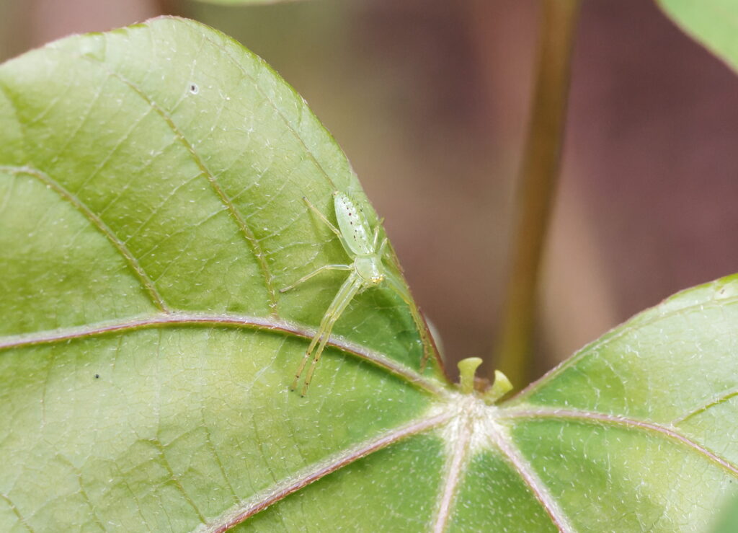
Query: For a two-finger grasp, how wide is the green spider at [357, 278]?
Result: 1.0 centimetres
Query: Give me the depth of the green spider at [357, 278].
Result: 8.0 centimetres
